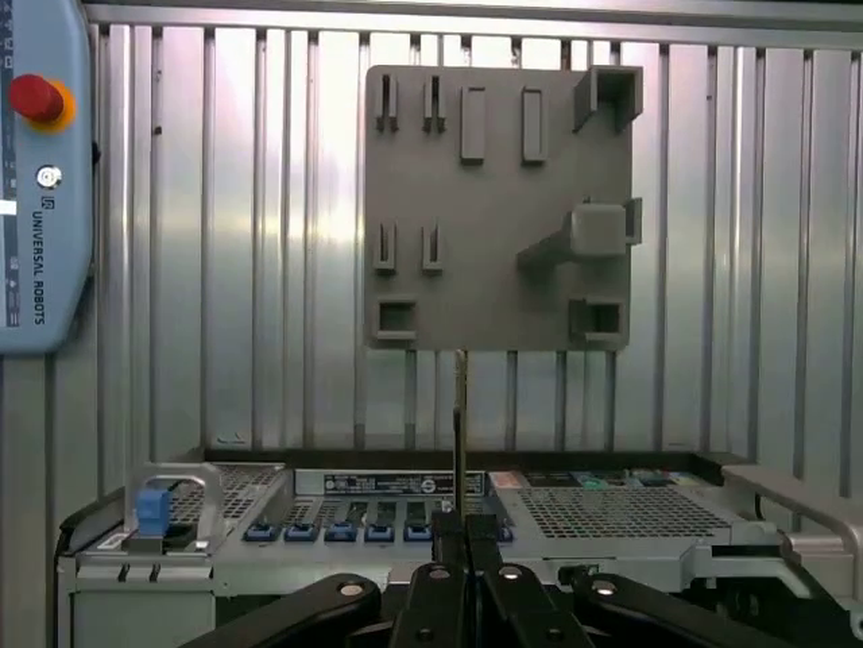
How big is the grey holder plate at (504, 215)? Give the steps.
Real size ≈ 21.5 cm
Edges: (502, 70), (502, 348)
Apparent size = 348 - 70 = 278 px
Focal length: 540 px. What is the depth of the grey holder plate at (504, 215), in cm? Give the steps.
Distance from the camera = focal length × real size / apparent size = 540 × 21.5 / 278 = 41.8 cm
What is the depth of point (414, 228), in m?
0.41
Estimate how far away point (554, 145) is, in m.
0.41
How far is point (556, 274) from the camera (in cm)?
41.5
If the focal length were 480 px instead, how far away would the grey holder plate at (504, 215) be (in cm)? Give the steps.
Distance from the camera = focal length × real size / apparent size = 480 × 21.5 / 278 = 37.1 cm
